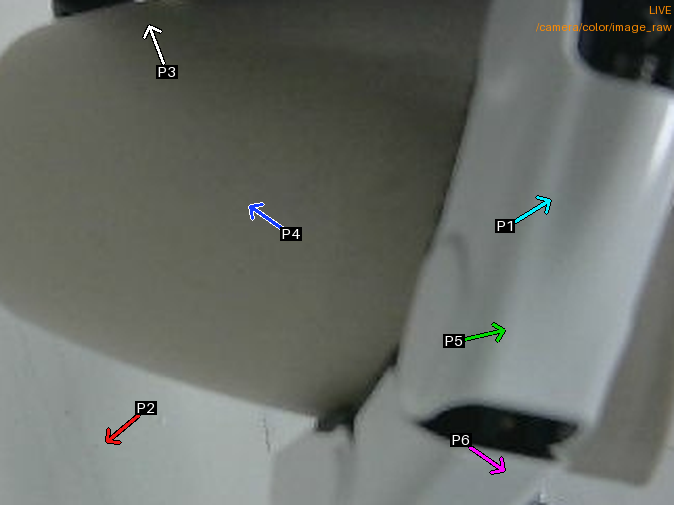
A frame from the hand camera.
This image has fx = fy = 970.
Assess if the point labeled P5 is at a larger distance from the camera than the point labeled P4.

no

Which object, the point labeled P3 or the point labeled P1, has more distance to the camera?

the point labeled P3

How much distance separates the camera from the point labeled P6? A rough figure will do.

92 millimetres

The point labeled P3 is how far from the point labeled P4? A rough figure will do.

31 millimetres

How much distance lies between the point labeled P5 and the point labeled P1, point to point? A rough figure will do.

12 millimetres

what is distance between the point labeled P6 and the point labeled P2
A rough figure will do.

500 millimetres

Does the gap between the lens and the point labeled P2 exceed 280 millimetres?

yes

